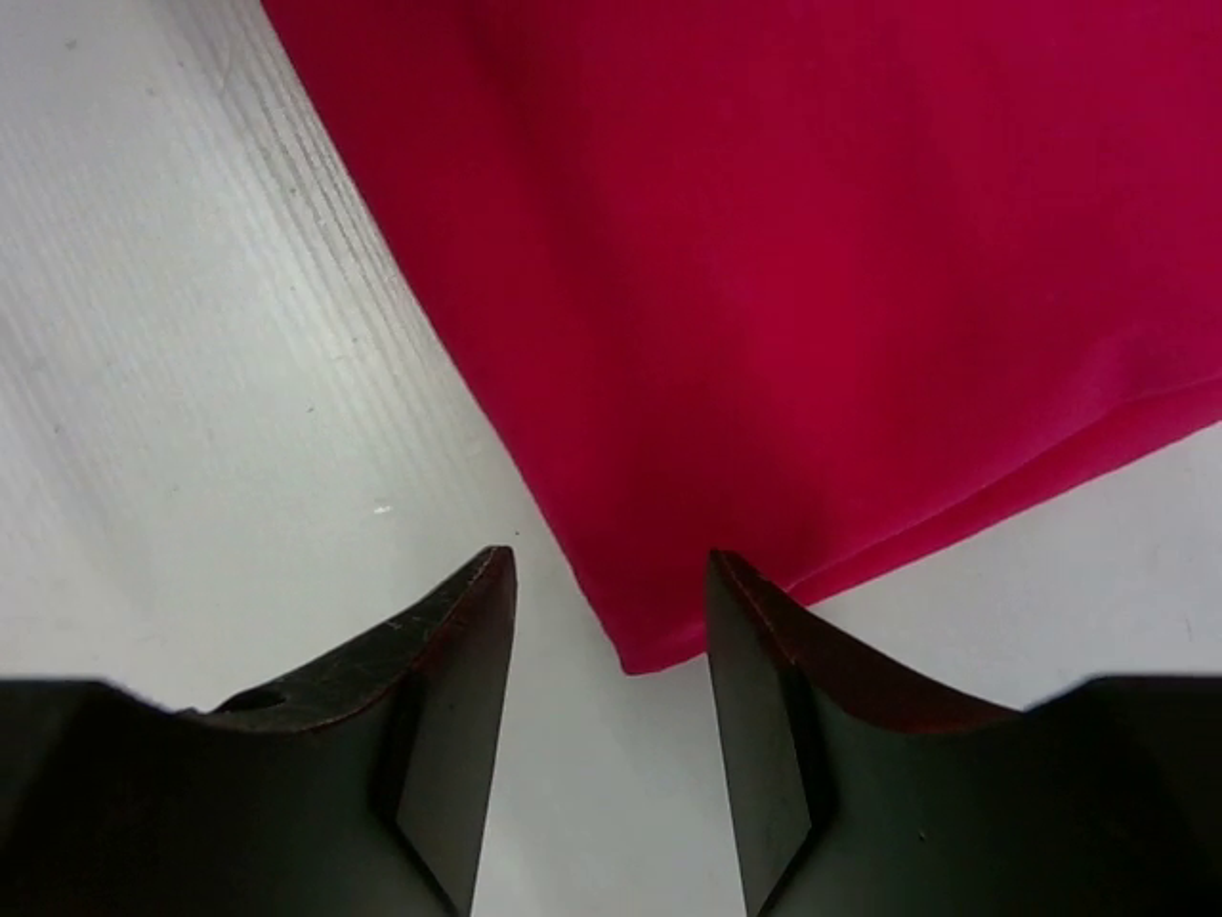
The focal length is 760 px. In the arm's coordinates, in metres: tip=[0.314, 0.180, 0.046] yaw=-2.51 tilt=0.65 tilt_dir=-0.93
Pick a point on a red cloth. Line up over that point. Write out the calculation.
Red cloth: at (804, 285)
Going straight down, the gripper lands at: (607, 508)
Error right in the picture ≈ 0.044 m
Error up in the picture ≈ 0.053 m
Picture right, in the arm's axes = (cos(yaw), sin(yaw)) = (cos(-2.51), sin(-2.51)) = (-0.807, -0.590)
Picture up, in the arm's axes = (-sin(yaw), cos(yaw)) = (0.590, -0.807)
Move = error right · picture right + error up · picture up = 0.044 · (-0.807, -0.590) + 0.053 · (0.590, -0.807) = (-0.004, -0.069) m
Target = tip + move = (0.314, 0.180) + (-0.004, -0.069) = (0.310, 0.111) m
Length of the move = √((-0.004)² + (-0.069)²) = 0.069 m
Lined up to begin with (within 0.02 m)? 0.069 ≥ 0.02, so no
